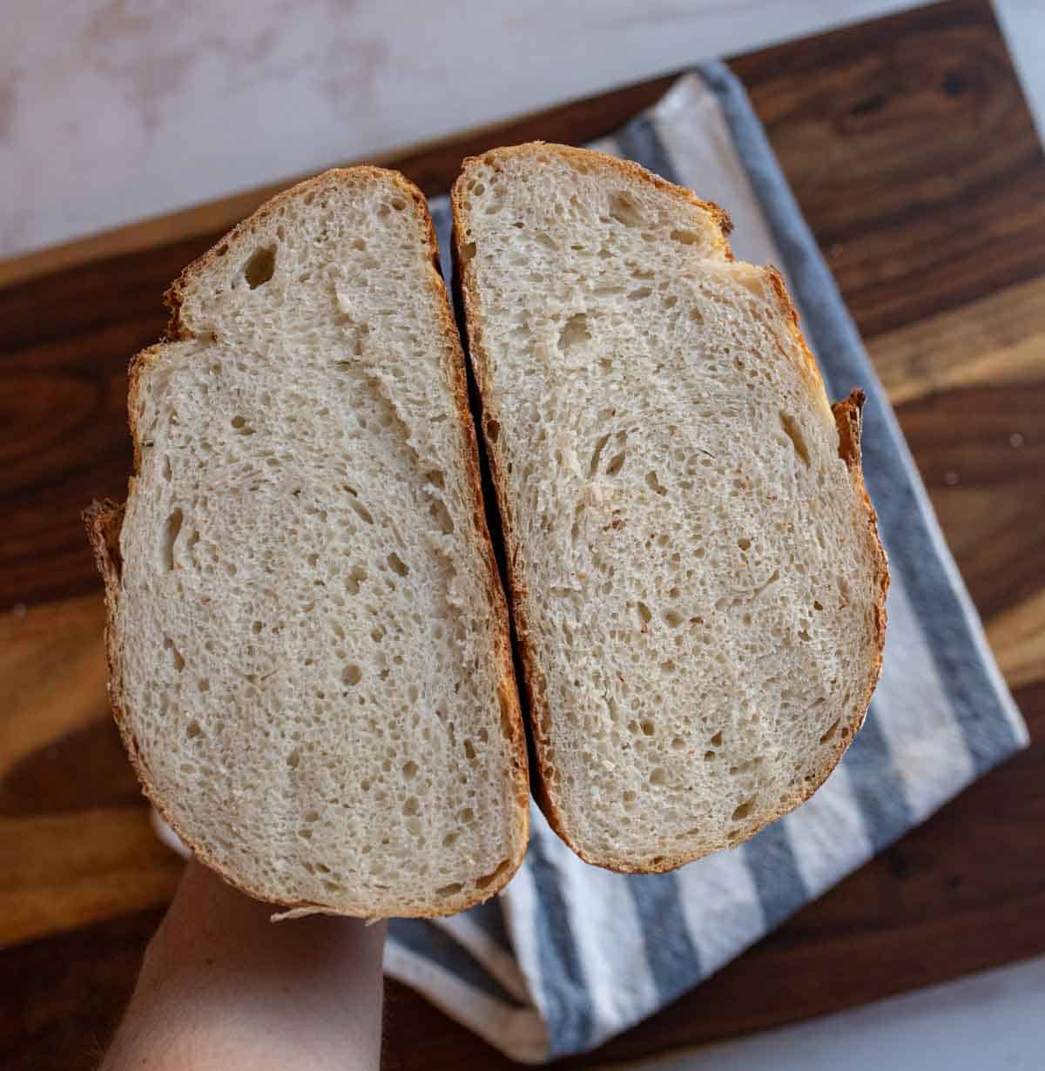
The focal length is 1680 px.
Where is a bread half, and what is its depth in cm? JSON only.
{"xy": [318, 569], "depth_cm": 41.4}
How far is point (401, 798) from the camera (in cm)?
41.3
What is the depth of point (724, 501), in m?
0.415
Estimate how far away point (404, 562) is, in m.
0.414
